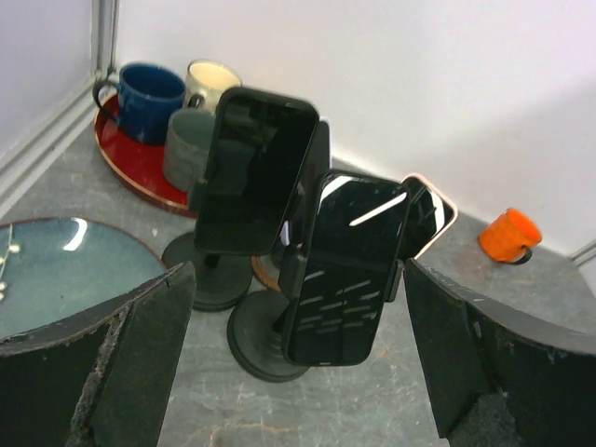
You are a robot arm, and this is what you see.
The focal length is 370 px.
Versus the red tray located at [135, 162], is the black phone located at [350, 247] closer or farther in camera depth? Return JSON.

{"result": "closer"}

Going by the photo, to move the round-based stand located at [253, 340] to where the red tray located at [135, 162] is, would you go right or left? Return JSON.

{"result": "left"}

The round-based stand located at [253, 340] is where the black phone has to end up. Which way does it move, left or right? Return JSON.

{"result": "left"}

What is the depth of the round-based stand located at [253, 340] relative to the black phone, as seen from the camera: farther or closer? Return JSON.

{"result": "farther"}

